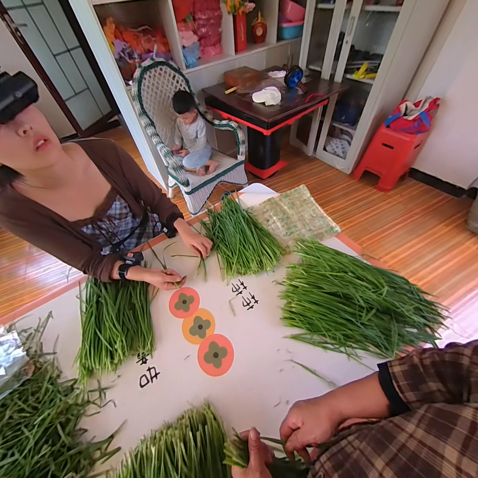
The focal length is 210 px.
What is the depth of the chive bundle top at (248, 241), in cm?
79.0
